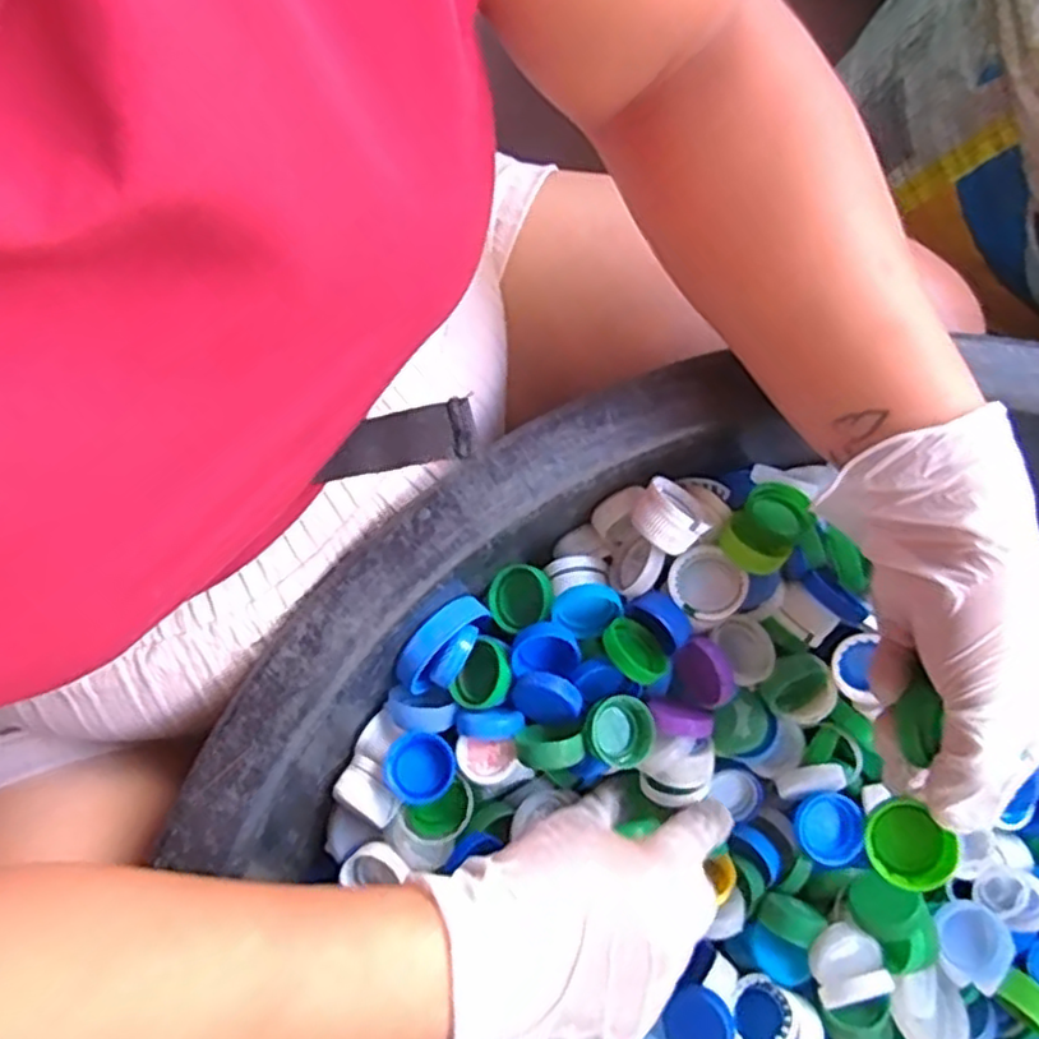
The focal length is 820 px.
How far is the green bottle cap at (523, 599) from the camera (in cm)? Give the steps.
Opposite edges: (516, 564), (516, 634)
True span ≈ 3.2 cm
Span in the image = 634 − 564 = 70 px
Distance from the camera = focal length × true span ÷ span in the image = 820 × 3.2 ÷ 70 = 37.5 cm
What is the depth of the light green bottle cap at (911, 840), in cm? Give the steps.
Opposite edges: (864, 845), (959, 845)
True span ≈ 3.6 cm
Span in the image = 959 − 864 = 95 px
Distance from the camera = focal length × true span ÷ span in the image = 820 × 3.6 ÷ 95 = 31.1 cm
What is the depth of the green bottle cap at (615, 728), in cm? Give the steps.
Opposite edges: (619, 694), (619, 770)
True span ≈ 3.3 cm
Span in the image = 770 − 694 = 76 px
Distance from the camera = focal length × true span ÷ span in the image = 820 × 3.3 ÷ 76 = 35.6 cm
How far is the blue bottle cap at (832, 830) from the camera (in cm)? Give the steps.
Opposite edges: (827, 792), (827, 868)
True span ≈ 3.6 cm
Span in the image = 868 − 792 = 76 px
Distance from the camera = focal length × true span ÷ span in the image = 820 × 3.6 ÷ 76 = 38.8 cm
